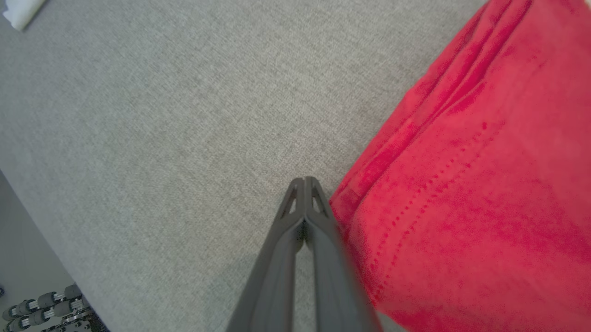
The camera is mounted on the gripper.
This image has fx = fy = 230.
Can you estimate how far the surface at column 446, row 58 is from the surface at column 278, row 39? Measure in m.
0.091
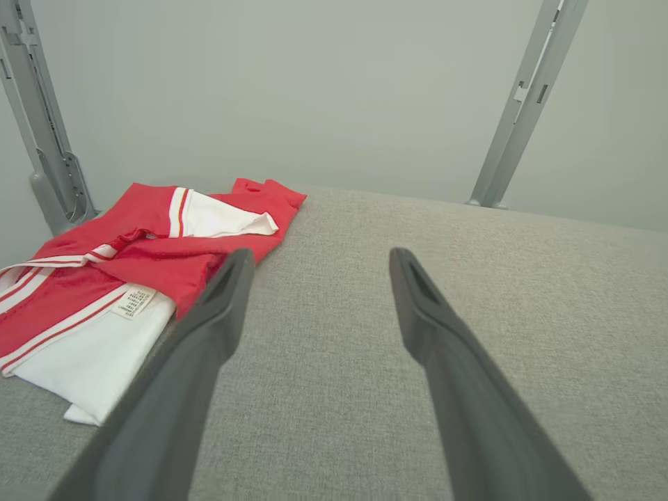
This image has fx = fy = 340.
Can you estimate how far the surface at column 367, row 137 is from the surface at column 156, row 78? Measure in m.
0.463
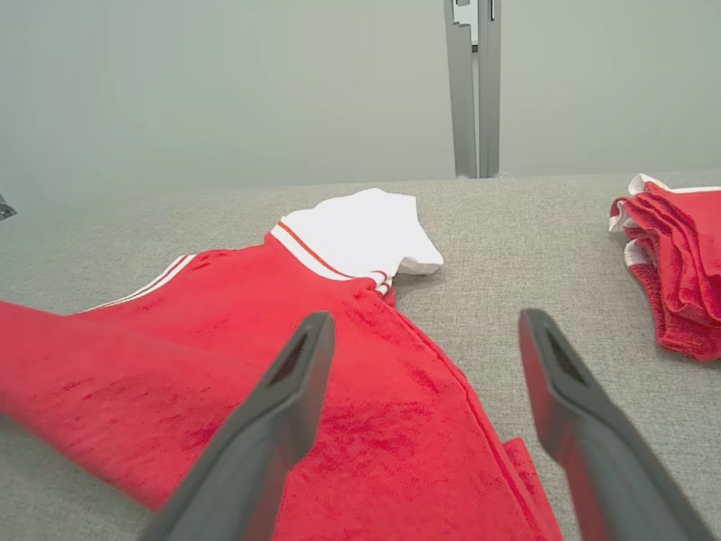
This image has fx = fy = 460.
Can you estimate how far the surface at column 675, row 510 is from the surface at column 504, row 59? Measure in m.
0.728
